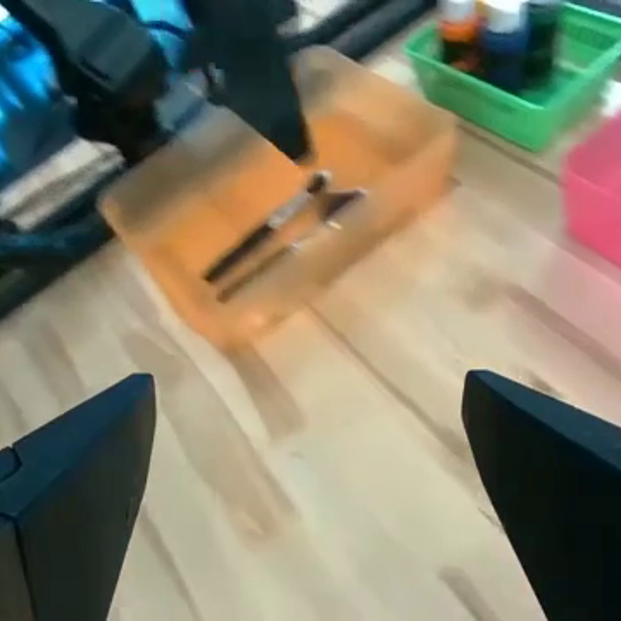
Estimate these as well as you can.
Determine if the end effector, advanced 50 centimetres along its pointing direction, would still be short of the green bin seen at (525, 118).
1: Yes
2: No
2
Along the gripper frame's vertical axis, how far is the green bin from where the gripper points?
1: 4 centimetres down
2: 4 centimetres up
2
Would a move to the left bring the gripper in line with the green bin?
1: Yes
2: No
2
